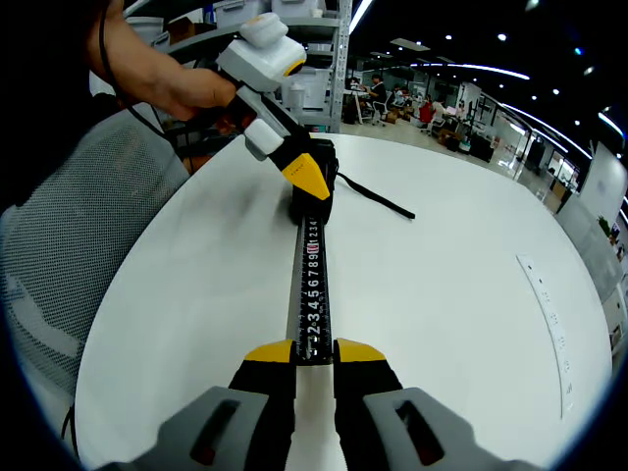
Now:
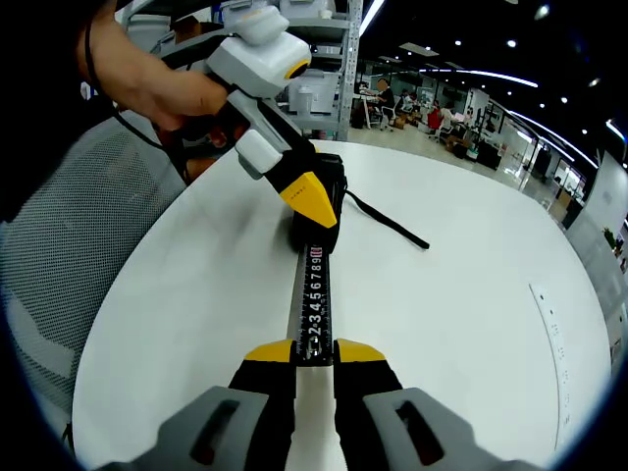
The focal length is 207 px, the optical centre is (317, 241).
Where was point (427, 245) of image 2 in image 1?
[414, 216]
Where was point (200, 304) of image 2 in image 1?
[209, 270]
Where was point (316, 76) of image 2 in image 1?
[308, 73]
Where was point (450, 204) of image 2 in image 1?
[437, 186]
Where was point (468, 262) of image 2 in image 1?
[454, 233]
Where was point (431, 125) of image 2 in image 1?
[423, 118]
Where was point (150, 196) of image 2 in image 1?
[157, 184]
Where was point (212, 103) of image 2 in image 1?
[223, 96]
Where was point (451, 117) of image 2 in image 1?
[443, 110]
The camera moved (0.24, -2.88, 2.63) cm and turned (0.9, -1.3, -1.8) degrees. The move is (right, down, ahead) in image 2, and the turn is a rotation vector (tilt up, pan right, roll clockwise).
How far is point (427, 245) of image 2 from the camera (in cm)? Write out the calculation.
In image 1: (414, 216)
Lens distortion: too large to triangulate
Estimated depth ≈ 22.9 cm
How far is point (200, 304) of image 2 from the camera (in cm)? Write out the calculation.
In image 1: (209, 270)
Lens distortion: too large to triangulate
Estimated depth ≈ 16.0 cm
